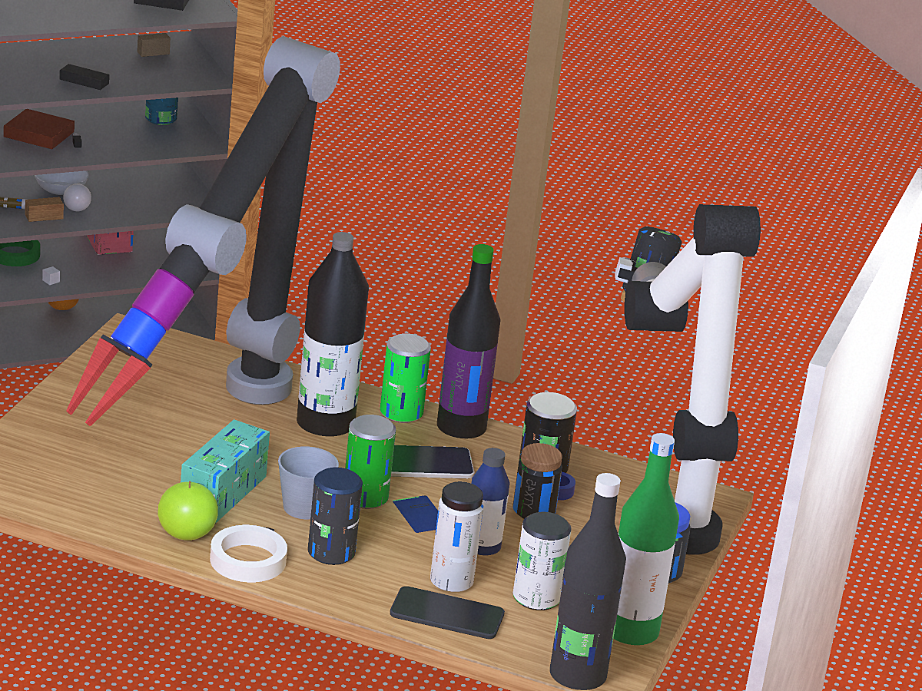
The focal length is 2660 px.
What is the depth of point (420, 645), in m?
3.52
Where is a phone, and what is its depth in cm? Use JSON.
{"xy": [447, 612], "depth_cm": 357.1}
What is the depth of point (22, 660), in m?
4.63
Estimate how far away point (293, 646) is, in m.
4.75
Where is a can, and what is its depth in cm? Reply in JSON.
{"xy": [335, 516], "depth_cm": 361.1}
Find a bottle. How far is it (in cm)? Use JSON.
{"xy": [648, 548], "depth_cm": 348.9}
